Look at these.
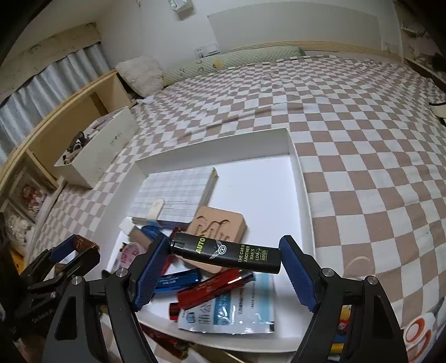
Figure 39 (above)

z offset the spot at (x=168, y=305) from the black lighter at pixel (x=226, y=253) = 0.06 m
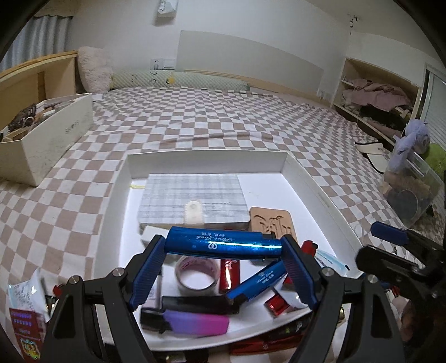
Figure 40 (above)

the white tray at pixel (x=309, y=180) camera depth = 0.28 m
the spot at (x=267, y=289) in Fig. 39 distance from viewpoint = 0.14 m
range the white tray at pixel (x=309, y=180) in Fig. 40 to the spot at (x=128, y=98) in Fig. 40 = 0.81 m
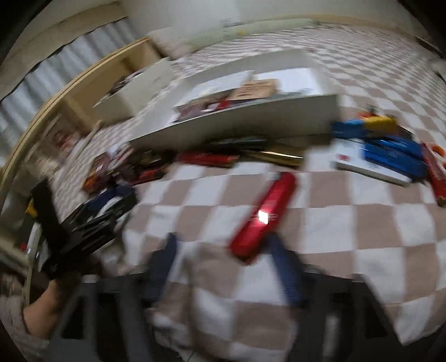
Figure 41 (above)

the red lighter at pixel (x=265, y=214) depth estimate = 0.12 m
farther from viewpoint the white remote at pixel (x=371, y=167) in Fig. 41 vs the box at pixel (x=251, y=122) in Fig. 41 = The box
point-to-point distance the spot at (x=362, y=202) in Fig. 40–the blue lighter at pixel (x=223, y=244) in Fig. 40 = 0.42 m
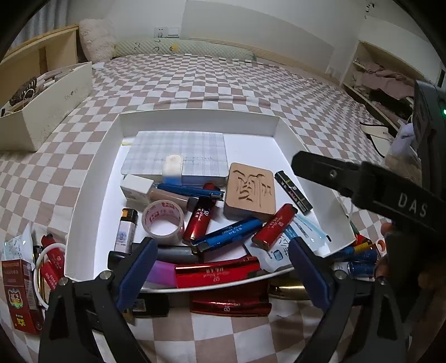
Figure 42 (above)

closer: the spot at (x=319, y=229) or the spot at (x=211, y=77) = The spot at (x=319, y=229)
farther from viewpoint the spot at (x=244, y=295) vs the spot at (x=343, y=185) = The spot at (x=244, y=295)
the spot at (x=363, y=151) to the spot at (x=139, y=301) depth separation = 0.31 m
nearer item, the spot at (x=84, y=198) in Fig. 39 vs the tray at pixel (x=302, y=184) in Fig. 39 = The tray at pixel (x=302, y=184) in Fig. 39
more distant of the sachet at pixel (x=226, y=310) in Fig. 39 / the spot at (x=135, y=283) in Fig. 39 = The sachet at pixel (x=226, y=310) in Fig. 39
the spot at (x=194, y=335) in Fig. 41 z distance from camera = 0.09 m
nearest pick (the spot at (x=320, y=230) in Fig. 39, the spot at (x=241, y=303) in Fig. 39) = The spot at (x=241, y=303) in Fig. 39
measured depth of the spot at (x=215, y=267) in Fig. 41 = 0.12 m
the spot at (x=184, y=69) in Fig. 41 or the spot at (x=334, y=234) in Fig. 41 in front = The spot at (x=334, y=234) in Fig. 41
